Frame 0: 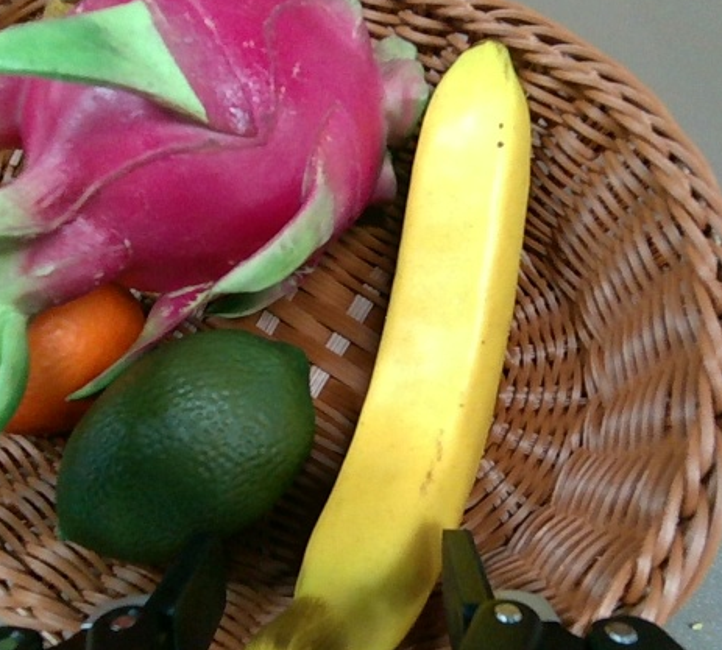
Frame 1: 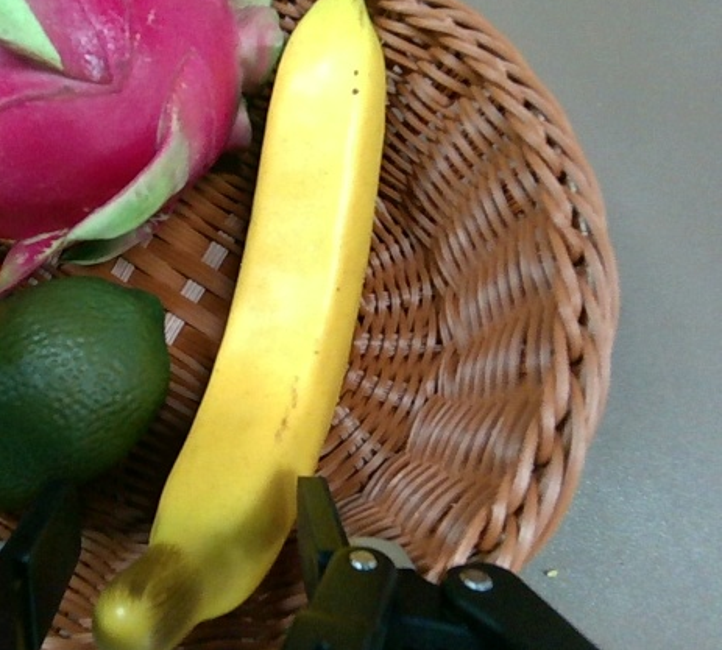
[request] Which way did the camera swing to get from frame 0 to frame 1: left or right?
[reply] right
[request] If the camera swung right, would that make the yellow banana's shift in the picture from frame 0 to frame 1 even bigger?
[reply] yes
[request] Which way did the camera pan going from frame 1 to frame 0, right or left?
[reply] left
